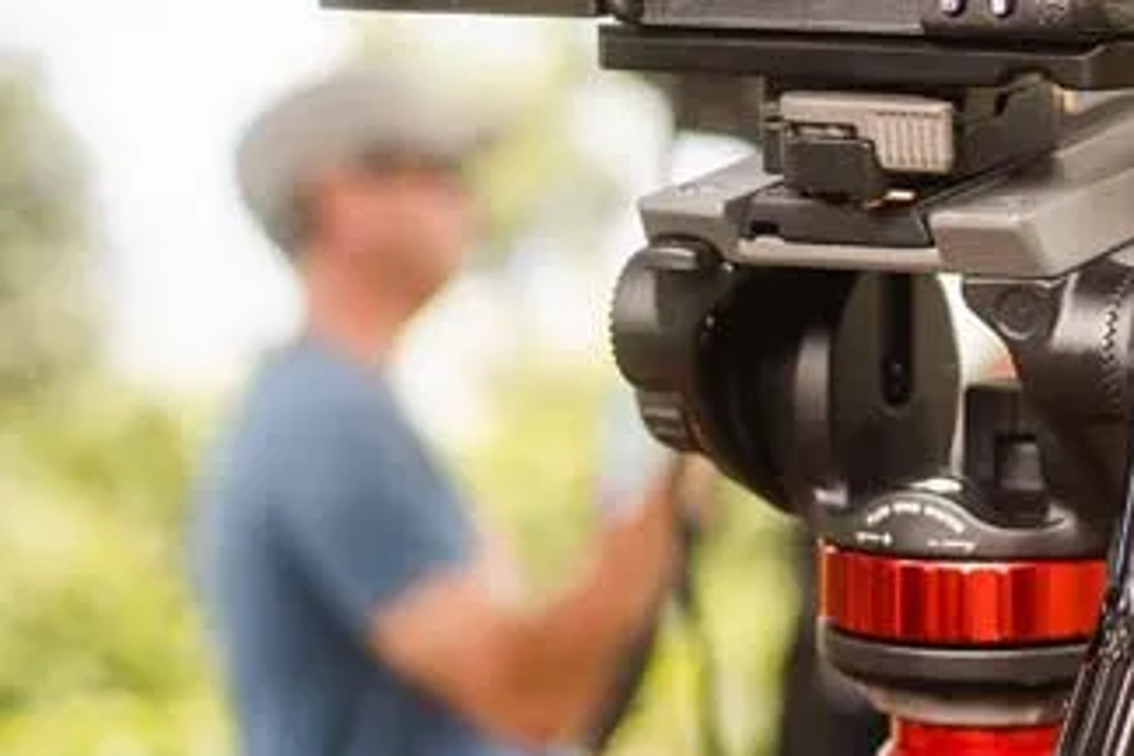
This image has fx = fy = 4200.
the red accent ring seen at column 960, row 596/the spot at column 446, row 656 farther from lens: the spot at column 446, row 656
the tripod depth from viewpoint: 37.9 inches
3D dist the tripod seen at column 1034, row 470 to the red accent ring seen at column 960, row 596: 1.3 inches
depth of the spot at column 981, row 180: 36.6 inches
